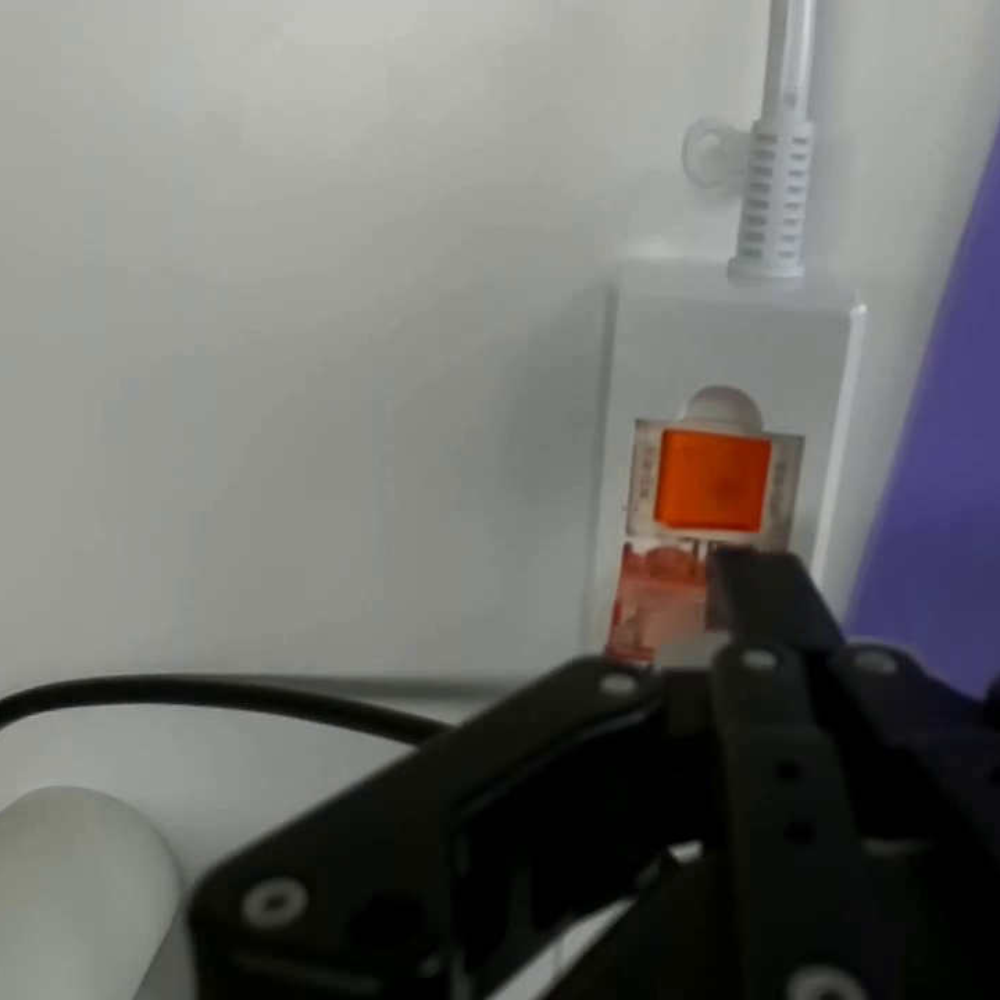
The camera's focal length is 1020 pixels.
Prompt: Ignore everything else; how wide is the small orange button located at <711, 463> (centimetres)? Roughly is fine. Just the number.
Response: 2

Prompt: Could you estimate how far the small orange button located at <711, 463> is from the camera (centimetres)? Roughly is fine. Just the number.
Response: 20

